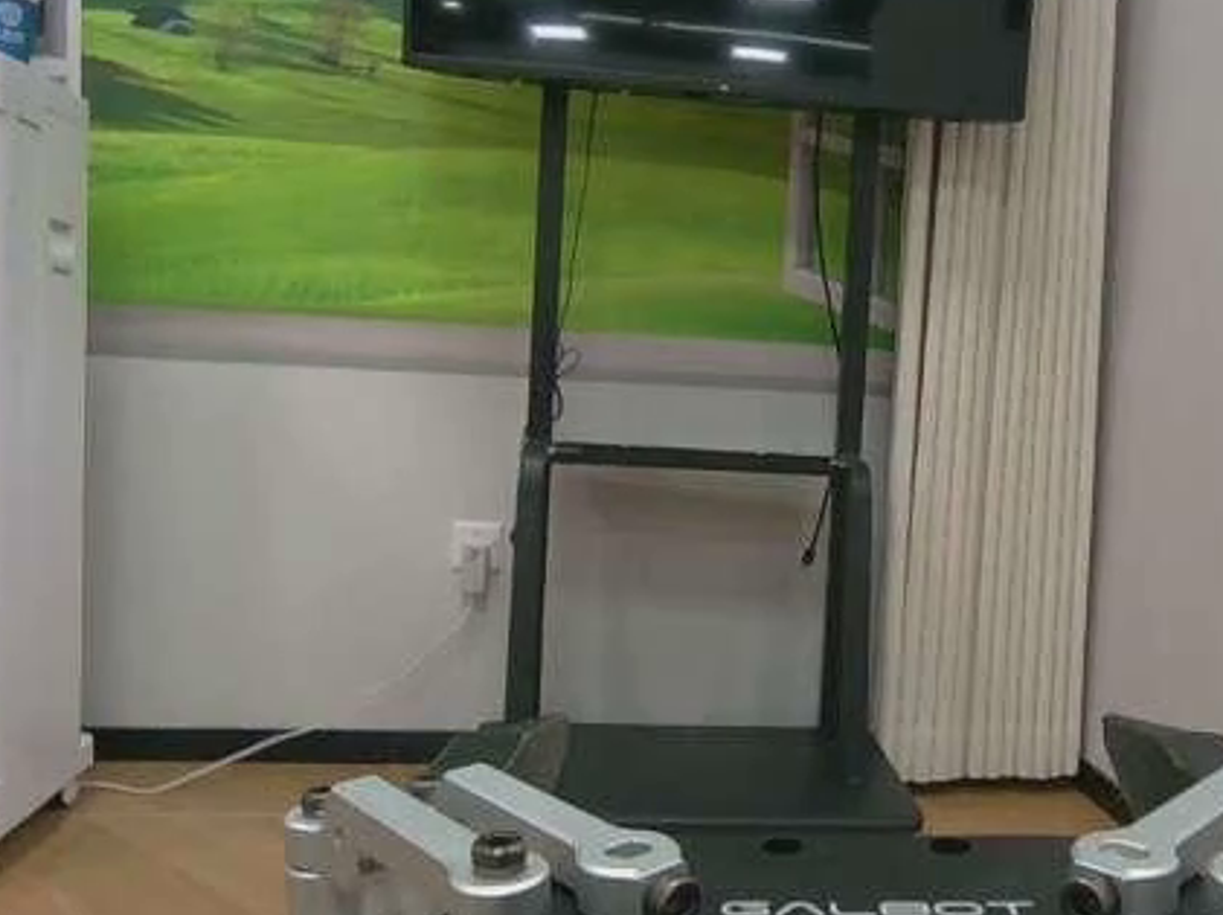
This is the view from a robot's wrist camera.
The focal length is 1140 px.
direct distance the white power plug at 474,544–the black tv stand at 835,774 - 733 millimeters
